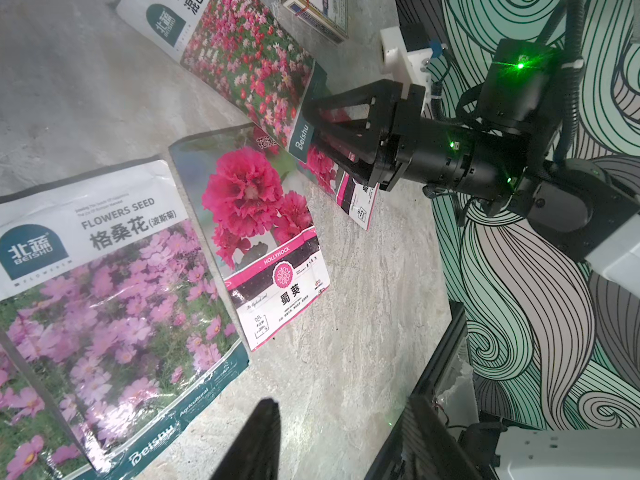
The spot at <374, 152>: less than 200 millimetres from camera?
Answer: no
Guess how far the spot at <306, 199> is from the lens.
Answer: 333 millimetres from the camera.
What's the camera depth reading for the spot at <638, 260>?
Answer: 226 millimetres or so.
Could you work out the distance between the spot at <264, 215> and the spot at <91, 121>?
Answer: That's roughly 137 millimetres.
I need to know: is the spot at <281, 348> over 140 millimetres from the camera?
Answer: yes
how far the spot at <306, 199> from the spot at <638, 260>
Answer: It's about 288 millimetres.
